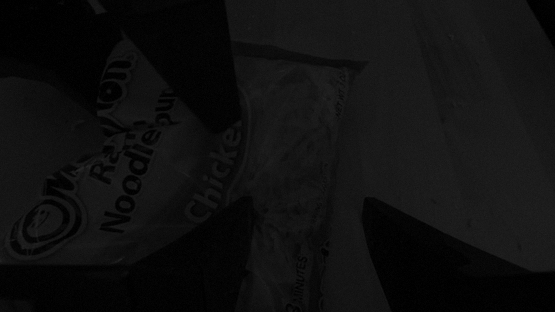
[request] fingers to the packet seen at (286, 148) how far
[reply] Estimated at 1.1 in.
